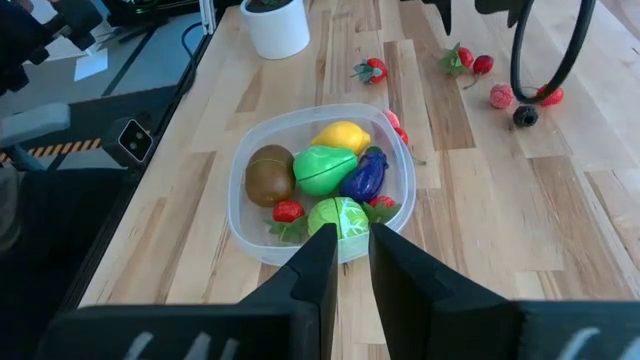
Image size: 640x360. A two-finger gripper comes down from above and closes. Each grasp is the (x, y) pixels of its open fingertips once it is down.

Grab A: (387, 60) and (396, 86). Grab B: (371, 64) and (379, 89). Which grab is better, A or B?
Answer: B

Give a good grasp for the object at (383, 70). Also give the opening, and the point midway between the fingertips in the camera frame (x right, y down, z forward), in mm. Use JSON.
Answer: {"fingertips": [[354, 89], [393, 66]], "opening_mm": 68, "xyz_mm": [64, -141, 439]}

